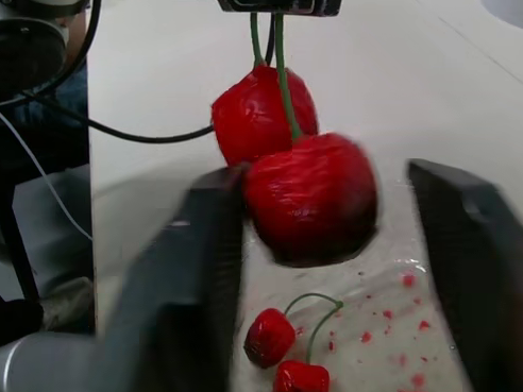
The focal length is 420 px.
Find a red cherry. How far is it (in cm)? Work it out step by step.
Pixel: (311, 192)
Opposite edges: (254, 222), (375, 181)
Apparent span = sqrt((375 - 254)^2 + (222 - 181)^2) = 128 px
Actual span ≈ 2.6 cm
Distance from the camera = focal length * actual span / apparent span = 420 * 2.6 / 128 = 8.5 cm
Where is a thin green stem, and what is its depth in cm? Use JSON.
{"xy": [338, 304], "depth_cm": 25.9}
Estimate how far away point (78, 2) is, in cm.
25.2
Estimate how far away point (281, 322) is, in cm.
23.5
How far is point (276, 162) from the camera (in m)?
0.084
